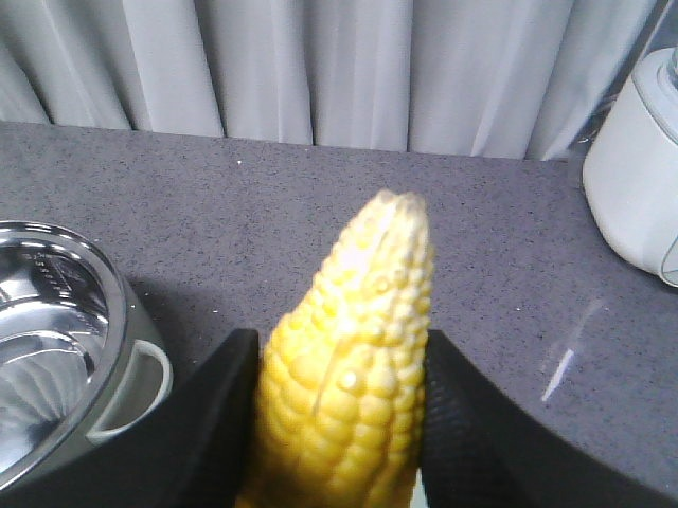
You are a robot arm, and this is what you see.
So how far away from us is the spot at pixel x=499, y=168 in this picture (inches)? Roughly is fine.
27 inches.
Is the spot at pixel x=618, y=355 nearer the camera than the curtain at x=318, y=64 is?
Yes.
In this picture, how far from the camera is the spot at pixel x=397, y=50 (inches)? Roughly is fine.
24 inches.
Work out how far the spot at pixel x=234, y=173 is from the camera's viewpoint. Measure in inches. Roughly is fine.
27 inches.
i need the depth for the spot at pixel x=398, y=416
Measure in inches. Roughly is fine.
4 inches.
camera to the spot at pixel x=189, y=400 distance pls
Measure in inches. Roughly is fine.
3 inches.
